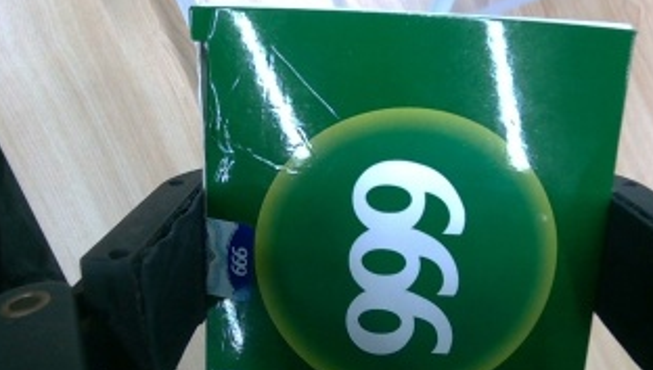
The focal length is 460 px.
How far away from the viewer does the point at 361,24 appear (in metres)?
0.075

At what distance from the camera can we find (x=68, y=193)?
0.282m

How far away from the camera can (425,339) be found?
86 millimetres

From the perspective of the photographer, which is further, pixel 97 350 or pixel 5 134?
pixel 5 134

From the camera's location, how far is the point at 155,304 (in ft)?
0.228

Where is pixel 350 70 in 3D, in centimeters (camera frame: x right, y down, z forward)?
(0.4, -2.0, 7.7)

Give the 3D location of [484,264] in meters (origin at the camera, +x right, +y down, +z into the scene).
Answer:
(0.029, 0.014, 0.081)

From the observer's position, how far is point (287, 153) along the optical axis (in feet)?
0.267

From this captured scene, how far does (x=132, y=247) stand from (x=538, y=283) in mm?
69

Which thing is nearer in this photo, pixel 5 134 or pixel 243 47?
pixel 243 47

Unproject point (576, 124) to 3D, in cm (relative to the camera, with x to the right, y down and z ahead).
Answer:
(4.3, -1.0, 7.6)

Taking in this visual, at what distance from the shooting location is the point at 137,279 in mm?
65

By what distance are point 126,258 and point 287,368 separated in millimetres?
42

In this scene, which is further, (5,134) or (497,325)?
(5,134)

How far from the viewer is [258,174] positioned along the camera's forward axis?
8.3 cm

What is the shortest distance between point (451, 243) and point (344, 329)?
0.026 m

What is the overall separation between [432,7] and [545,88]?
24.3 centimetres

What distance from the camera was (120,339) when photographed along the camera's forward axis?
0.224 feet

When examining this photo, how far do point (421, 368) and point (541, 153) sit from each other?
0.046m

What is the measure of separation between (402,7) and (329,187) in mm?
246

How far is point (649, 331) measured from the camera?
0.071 meters
